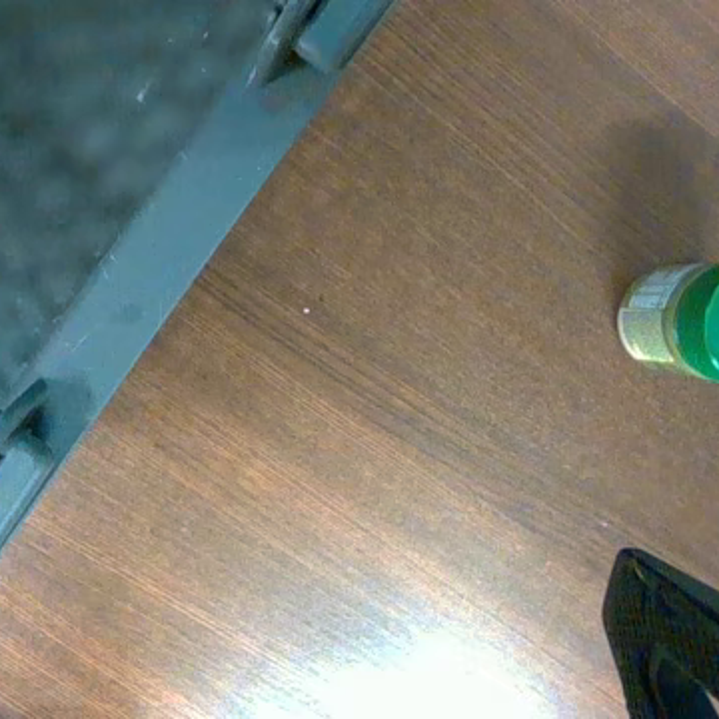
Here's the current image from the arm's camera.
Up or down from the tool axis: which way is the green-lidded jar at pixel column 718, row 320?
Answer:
Down
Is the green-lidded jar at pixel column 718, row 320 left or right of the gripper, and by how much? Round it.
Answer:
Right by 0.22 m
